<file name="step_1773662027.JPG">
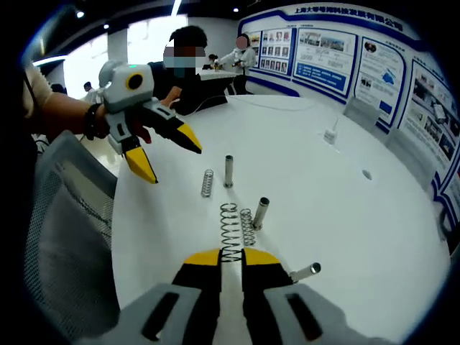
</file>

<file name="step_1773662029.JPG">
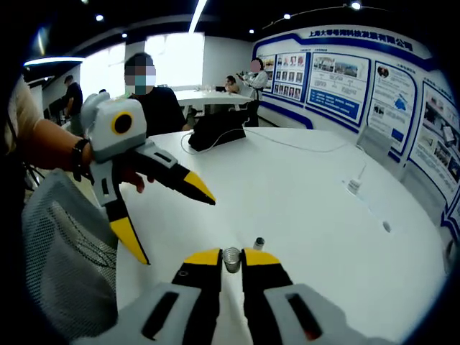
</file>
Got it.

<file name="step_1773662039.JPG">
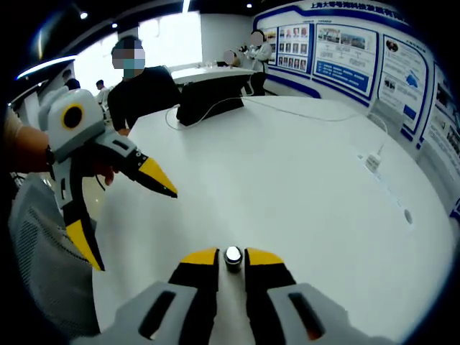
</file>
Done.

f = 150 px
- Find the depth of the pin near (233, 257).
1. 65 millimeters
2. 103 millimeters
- 2
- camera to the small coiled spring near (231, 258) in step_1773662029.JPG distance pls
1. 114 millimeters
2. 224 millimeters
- 1
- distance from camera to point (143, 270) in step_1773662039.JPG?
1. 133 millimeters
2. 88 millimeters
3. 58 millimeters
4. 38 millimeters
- 1
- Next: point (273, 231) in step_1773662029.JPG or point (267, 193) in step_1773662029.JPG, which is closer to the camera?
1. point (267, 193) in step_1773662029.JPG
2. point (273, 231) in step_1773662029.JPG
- 2
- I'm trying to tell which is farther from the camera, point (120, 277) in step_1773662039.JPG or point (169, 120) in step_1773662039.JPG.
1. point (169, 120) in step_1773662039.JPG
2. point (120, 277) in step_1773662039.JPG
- 1
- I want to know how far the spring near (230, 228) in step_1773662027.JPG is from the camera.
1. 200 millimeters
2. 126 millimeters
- 1
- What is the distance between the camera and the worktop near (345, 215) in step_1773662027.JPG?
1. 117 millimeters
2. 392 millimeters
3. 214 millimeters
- 3
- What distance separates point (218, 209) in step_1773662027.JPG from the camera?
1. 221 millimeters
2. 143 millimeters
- 1
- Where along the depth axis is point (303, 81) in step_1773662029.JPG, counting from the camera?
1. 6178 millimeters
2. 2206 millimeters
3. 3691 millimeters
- 2
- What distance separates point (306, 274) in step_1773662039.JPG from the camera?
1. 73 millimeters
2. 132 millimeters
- 2
